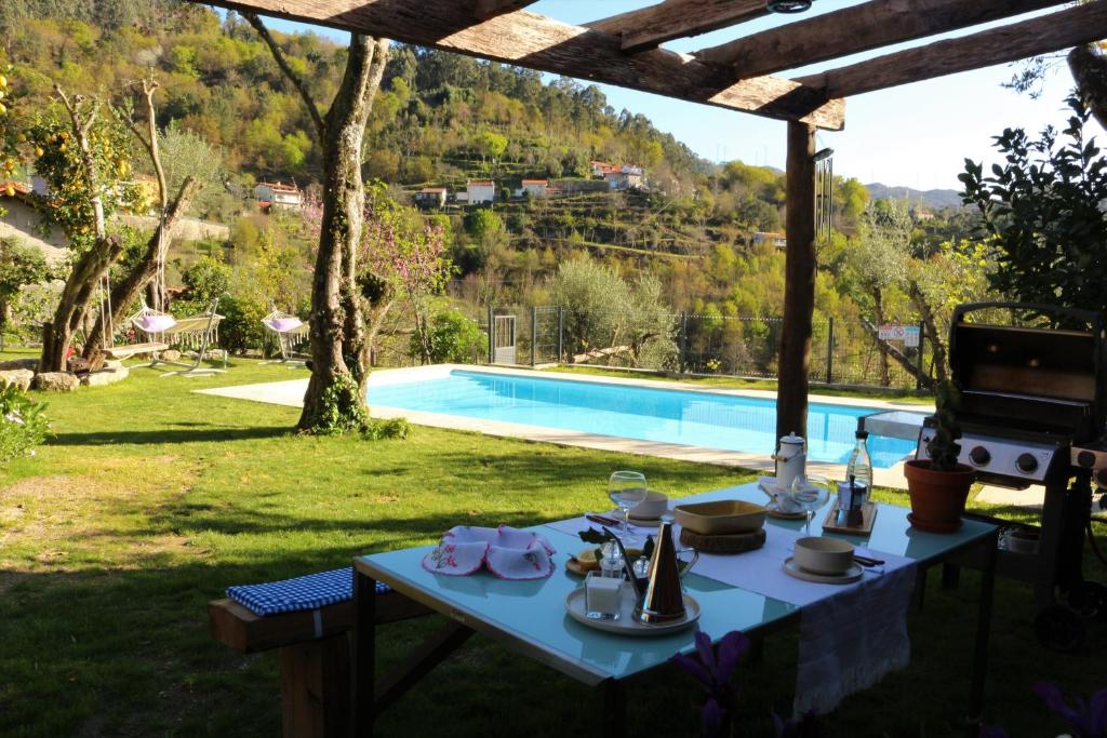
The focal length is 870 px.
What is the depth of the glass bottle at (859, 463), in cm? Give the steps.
Endpoints: (867, 431), (867, 497)
True size ≈ 19.6 cm
Size in pixels = 497 - 431 = 66 px
Distance = focal length × true size / size in pixels = 870 × 19.6 / 66 = 258.4 cm
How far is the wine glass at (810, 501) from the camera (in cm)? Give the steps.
Endpoints: (806, 474), (806, 535)
True size ≈ 18.0 cm
Size in pixels = 535 - 474 = 61 px
Distance = focal length × true size / size in pixels = 870 × 18.0 / 61 = 256.7 cm
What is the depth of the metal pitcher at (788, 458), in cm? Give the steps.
Endpoints: (789, 433), (789, 490)
True size ≈ 17.9 cm
Size in pixels = 490 - 433 = 57 px
Distance = focal length × true size / size in pixels = 870 × 17.9 / 57 = 273.2 cm
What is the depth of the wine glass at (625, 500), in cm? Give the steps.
Endpoints: (625, 470), (625, 534)
True size ≈ 18.1 cm
Size in pixels = 534 - 470 = 64 px
Distance = focal length × true size / size in pixels = 870 × 18.1 / 64 = 246.0 cm
